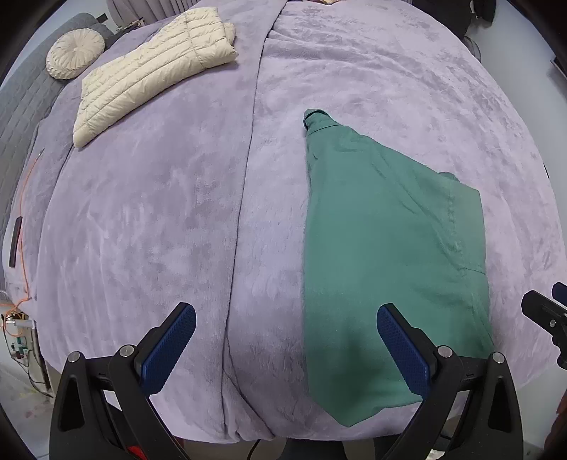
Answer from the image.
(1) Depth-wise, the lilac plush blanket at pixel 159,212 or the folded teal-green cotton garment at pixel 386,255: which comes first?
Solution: The folded teal-green cotton garment
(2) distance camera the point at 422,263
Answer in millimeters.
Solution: 198 millimeters
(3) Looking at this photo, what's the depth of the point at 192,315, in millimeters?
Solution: 106 millimeters
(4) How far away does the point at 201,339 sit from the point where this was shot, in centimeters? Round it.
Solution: 23 centimeters
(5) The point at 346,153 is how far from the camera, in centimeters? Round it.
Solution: 23 centimeters
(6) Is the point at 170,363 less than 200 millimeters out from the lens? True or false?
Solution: True
